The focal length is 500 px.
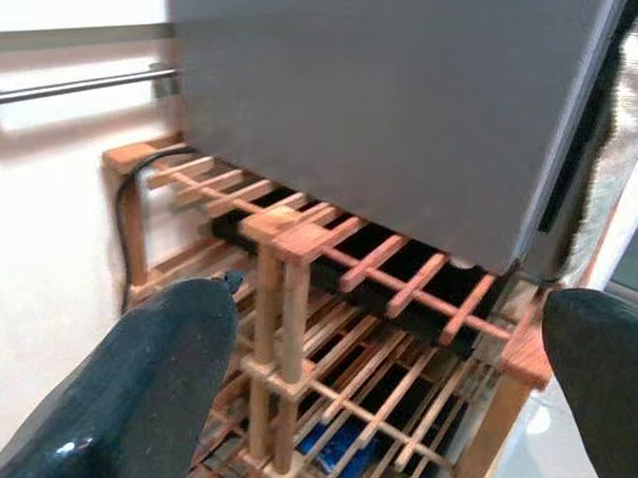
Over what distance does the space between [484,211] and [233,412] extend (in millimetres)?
527

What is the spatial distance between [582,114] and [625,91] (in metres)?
0.03

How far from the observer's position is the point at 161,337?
70mm

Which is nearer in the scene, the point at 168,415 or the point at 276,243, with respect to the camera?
the point at 168,415

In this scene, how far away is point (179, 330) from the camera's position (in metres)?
0.07

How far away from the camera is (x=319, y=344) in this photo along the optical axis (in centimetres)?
56.5

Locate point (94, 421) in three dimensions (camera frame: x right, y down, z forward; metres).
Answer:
(-0.026, 0.021, 0.057)

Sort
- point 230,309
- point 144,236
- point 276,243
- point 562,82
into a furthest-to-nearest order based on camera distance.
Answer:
point 144,236, point 276,243, point 562,82, point 230,309

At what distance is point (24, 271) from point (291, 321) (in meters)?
0.29

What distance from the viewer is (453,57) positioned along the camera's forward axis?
36.4 centimetres

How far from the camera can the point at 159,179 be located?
545mm

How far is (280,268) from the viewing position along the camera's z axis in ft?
1.51

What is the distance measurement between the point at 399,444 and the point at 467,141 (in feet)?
1.17

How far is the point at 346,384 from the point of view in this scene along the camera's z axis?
22.92 inches

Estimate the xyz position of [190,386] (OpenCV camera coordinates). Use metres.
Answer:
(-0.020, 0.023, 0.077)

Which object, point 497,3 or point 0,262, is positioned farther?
point 0,262

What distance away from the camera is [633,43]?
0.971ft

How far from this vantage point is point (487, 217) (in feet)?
1.32

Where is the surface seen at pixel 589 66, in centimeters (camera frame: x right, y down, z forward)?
(17.7, -11.3, 31.4)

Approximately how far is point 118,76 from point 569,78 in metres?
0.43

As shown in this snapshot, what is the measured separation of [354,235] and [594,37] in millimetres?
260

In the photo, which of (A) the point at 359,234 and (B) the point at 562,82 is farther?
(A) the point at 359,234

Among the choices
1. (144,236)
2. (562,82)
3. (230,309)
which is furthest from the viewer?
(144,236)
